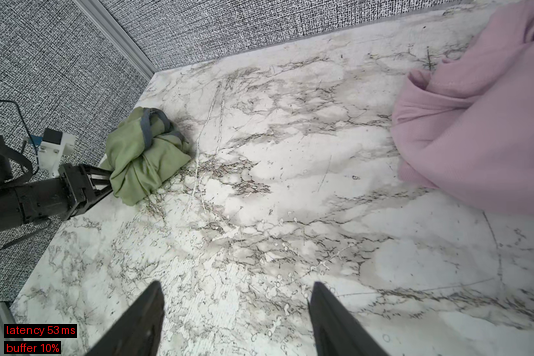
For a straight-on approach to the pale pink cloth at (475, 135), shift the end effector 20 centimeters right and 3 centimeters up.
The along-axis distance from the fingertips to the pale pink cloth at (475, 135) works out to 11 centimeters.
